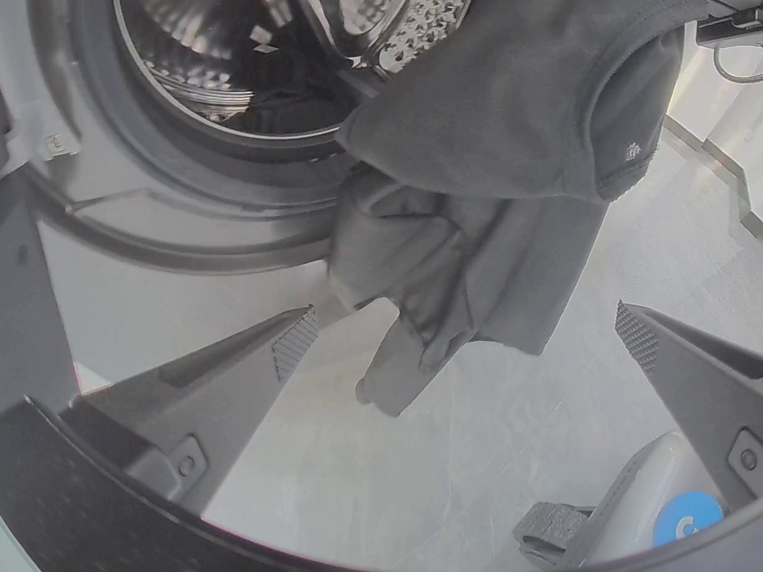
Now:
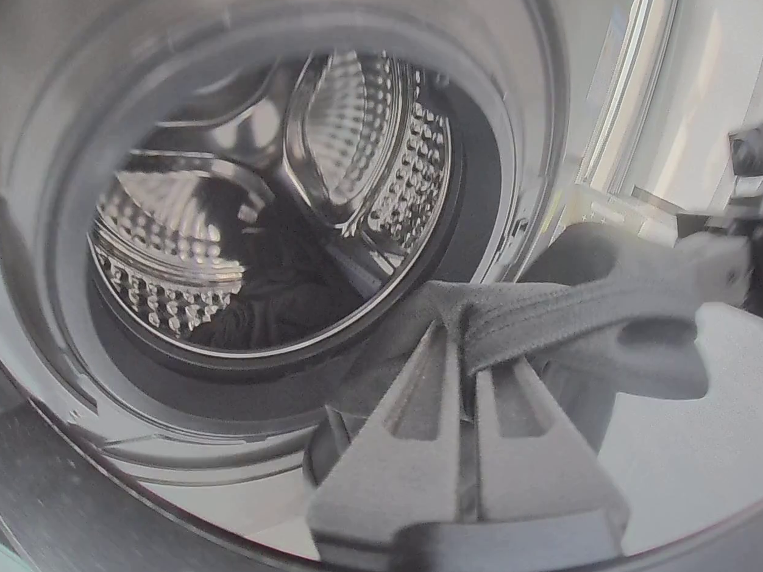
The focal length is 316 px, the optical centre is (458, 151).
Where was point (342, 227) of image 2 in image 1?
[355, 59]
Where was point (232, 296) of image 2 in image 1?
[240, 109]
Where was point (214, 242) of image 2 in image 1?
[224, 62]
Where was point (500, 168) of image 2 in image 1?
out of view
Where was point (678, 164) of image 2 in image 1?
[690, 85]
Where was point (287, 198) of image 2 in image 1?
[304, 22]
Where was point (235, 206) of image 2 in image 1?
[249, 24]
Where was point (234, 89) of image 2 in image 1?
out of view
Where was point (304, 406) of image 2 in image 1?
[306, 183]
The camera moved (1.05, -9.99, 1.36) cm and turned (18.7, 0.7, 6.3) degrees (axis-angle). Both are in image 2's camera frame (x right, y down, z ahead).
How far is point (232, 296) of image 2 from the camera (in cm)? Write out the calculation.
In image 1: (240, 109)
Lens distortion: too large to triangulate
Estimated depth: about 34.5 cm
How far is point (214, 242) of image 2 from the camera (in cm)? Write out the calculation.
In image 1: (224, 62)
Lens distortion: too large to triangulate
Estimated depth: about 39.6 cm
